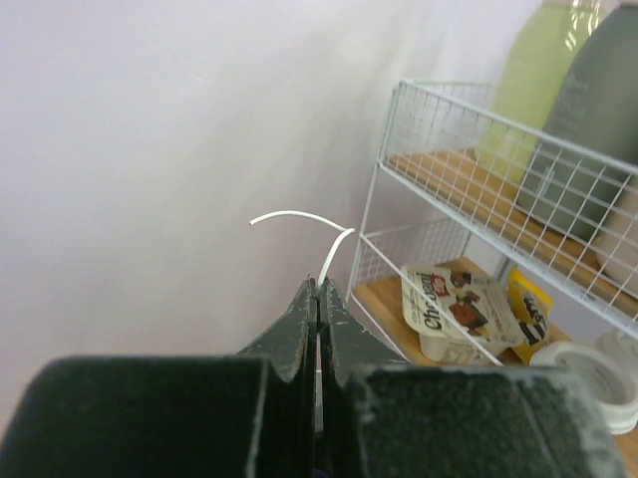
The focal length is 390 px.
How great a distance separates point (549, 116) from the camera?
0.916 feet

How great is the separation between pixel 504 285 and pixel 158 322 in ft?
1.215

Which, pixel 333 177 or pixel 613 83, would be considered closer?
pixel 613 83

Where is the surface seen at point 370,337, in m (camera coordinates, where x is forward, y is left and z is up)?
(0.092, -0.011, -0.023)

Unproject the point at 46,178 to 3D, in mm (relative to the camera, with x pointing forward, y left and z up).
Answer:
(263, 190, 42)

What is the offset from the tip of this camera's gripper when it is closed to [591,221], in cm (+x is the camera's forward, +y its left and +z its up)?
(7.5, -15.6, 3.0)

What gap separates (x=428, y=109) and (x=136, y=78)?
0.303 meters

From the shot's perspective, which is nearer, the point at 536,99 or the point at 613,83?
the point at 613,83

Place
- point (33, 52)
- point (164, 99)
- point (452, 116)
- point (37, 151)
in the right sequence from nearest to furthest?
point (33, 52), point (37, 151), point (164, 99), point (452, 116)

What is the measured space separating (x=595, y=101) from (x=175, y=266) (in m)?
0.346

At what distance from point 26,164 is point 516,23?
0.525m

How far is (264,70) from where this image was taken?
316mm

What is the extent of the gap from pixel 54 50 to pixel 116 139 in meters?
0.063

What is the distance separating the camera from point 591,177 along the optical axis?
0.742 ft

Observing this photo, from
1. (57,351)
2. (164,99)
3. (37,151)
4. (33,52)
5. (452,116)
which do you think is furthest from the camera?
(452,116)

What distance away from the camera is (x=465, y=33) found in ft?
1.399

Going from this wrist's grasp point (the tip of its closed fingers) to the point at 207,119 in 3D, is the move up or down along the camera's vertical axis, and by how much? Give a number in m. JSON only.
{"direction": "up", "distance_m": 0.115}

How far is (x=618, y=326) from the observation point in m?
0.216

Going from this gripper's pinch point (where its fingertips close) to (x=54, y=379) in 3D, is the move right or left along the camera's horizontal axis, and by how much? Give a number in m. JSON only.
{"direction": "left", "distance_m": 0.021}

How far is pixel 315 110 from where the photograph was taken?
0.362 m

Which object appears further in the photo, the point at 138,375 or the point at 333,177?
the point at 333,177

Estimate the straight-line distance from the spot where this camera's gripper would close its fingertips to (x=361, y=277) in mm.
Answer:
316

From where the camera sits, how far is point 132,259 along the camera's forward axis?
0.329 metres

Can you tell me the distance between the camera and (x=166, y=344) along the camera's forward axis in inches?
15.69

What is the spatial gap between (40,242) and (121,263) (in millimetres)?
60

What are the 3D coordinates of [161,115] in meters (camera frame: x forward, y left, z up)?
(0.286, 0.120, 0.092)

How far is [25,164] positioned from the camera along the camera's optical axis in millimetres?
252
